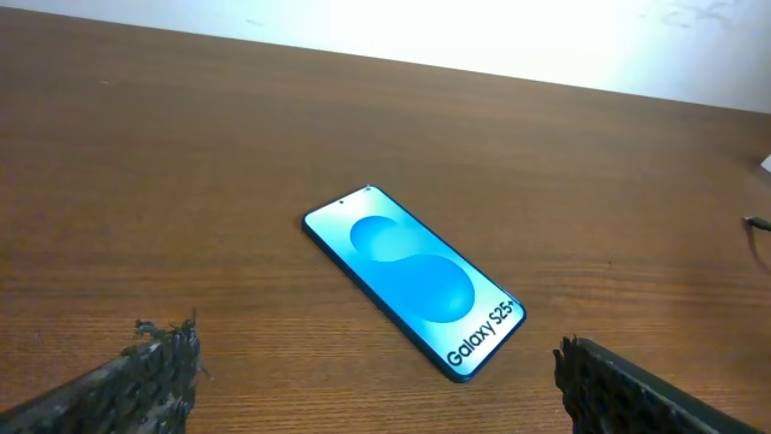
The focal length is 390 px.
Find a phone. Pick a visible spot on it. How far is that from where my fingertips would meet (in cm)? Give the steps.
Where the fingertips would meet: pixel (382, 355), depth ≈ 9.5 cm
Phone: pixel (451, 309), depth ≈ 25.3 cm
Ahead = object depth - fingertip depth = 25.3 - 9.5 = 15.8 cm
Right of the fingertips ≈ 4.3 cm
Down from the fingertips ≈ 2.6 cm
Total distance = √(ahead² + right² + down²) = √(15.8² + 4.3² + 2.6²) = 16.6 cm
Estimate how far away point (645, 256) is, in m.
0.344
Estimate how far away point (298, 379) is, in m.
0.209
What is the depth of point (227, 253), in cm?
26.1
